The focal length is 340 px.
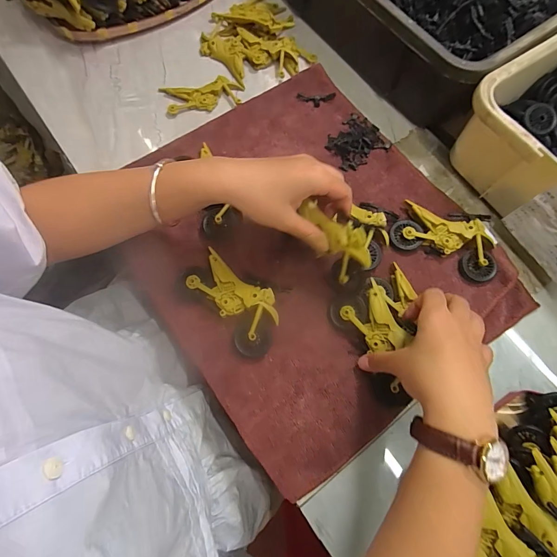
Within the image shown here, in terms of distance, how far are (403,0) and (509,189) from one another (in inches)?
10.49

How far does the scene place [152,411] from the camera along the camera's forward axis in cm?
31.9

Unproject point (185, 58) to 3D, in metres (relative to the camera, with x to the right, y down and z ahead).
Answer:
(-0.127, -0.302, 0.464)

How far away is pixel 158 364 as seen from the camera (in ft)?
1.234

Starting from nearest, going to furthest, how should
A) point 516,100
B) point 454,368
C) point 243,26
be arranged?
point 454,368 < point 516,100 < point 243,26

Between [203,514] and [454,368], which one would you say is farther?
[203,514]

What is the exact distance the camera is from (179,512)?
26.3cm

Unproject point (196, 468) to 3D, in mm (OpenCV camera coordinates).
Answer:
(-79, 183, 326)

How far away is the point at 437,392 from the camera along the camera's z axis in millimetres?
236

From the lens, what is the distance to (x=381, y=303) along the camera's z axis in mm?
331

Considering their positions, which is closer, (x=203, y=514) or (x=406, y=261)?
(x=203, y=514)

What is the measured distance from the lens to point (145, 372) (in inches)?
13.61

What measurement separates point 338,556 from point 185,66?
584 millimetres

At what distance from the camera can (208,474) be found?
340 mm

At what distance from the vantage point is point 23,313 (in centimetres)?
24.3

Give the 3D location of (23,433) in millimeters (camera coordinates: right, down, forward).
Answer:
(-141, 86, 187)

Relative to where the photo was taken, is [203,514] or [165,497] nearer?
[165,497]

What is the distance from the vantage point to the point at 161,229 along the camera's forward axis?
0.377m

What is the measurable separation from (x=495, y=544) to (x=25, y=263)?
43.2 cm

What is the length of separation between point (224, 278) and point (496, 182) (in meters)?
0.312

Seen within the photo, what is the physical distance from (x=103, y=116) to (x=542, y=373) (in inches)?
23.15

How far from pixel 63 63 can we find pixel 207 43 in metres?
0.191

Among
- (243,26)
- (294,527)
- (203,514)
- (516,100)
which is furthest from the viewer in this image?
(294,527)
